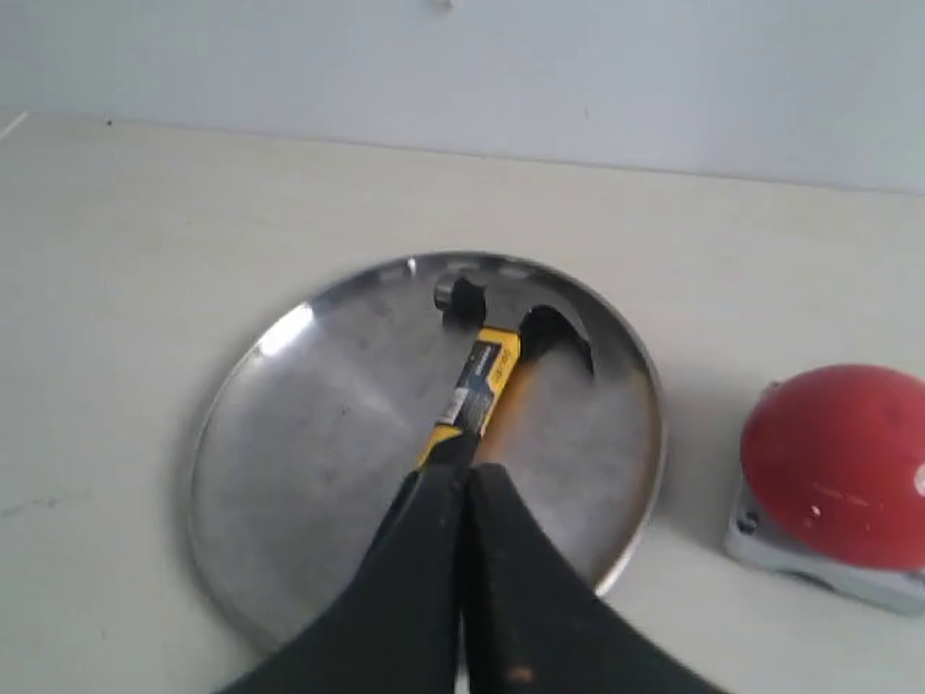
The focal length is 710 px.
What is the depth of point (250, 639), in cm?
34.6
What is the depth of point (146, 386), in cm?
46.8
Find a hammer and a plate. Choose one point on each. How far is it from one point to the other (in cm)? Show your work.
Hammer: pixel (522, 318), depth ≈ 40.9 cm
Plate: pixel (320, 420), depth ≈ 41.5 cm
Difference in the image plane ≈ 13.1 cm
Depth difference = 41.5 - 40.9 = 0.6 cm
Total distance = sqrt(difference in the image plane^2 + depth difference^2) = sqrt(13.1^2 + 0.6^2) = 13.1 cm
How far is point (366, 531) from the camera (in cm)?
36.6
